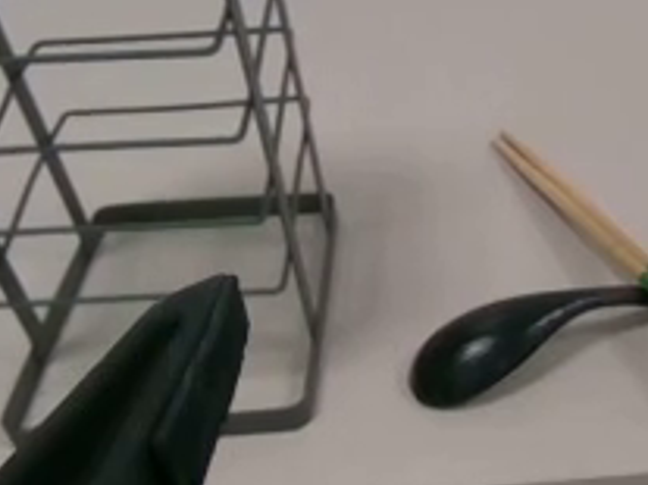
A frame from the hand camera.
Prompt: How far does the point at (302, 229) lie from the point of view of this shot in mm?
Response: 512 millimeters

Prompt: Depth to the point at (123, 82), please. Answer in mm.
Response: 674 millimeters

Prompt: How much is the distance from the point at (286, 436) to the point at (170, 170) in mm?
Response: 215 millimeters

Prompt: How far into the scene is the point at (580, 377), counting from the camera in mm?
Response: 405 millimeters

